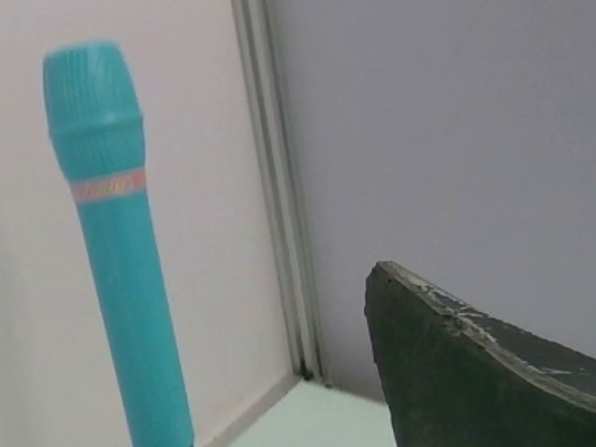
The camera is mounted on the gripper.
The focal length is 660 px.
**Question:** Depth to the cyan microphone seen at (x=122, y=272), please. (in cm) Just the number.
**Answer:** 30.1

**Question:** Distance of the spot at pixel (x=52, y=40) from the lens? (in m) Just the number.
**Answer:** 0.506

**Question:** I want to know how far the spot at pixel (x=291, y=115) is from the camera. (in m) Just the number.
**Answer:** 0.734

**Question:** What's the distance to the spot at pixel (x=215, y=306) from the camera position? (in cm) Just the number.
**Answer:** 70.0

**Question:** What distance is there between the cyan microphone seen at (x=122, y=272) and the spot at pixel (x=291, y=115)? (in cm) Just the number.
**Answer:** 46.2

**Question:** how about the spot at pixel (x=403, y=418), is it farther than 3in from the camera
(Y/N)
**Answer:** Y

